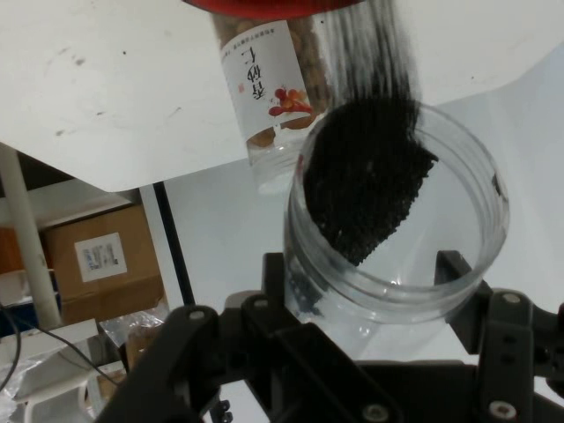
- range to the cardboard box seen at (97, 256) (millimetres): 1283
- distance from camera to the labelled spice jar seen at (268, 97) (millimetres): 307
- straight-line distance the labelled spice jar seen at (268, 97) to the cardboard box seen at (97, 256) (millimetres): 1082
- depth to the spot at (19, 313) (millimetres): 1194
